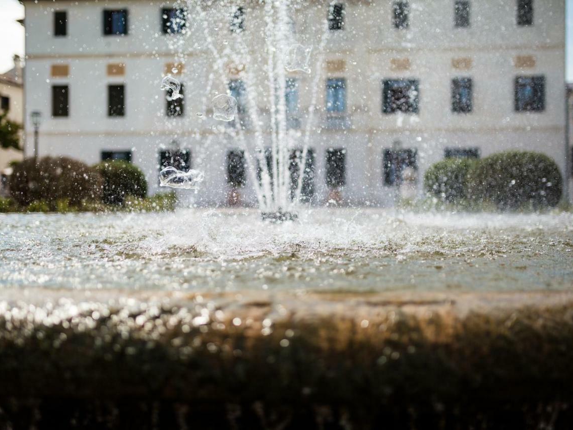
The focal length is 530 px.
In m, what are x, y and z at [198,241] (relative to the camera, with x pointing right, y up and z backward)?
(-0.55, -0.17, -3.31)

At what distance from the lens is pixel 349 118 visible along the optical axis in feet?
58.9

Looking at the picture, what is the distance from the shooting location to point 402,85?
18.0 meters

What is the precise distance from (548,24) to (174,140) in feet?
42.9

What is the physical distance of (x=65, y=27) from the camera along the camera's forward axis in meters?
19.0

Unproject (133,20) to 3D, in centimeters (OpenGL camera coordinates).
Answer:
(-539, 683, -1868)

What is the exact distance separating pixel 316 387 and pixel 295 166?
18.6 meters

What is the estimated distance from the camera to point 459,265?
2.04 m

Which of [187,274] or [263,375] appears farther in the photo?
[187,274]

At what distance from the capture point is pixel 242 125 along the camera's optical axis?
1838 centimetres

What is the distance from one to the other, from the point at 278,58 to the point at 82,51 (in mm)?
7666

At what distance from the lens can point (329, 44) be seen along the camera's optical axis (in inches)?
711

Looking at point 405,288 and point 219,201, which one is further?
point 219,201

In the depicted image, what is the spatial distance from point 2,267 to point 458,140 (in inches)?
694

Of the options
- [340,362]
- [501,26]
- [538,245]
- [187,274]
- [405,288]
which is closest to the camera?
[340,362]

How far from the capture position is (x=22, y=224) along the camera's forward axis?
5.76 meters

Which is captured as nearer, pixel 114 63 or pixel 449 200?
pixel 449 200

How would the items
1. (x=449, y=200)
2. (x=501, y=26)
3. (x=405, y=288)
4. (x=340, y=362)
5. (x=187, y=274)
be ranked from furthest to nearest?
1. (x=501, y=26)
2. (x=449, y=200)
3. (x=187, y=274)
4. (x=405, y=288)
5. (x=340, y=362)

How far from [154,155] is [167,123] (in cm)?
121

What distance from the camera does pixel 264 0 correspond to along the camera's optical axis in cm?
1718

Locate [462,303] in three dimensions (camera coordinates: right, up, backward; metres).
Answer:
(0.29, -0.15, -0.89)

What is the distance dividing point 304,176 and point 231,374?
17.8m

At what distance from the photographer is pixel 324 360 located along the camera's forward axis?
810 millimetres
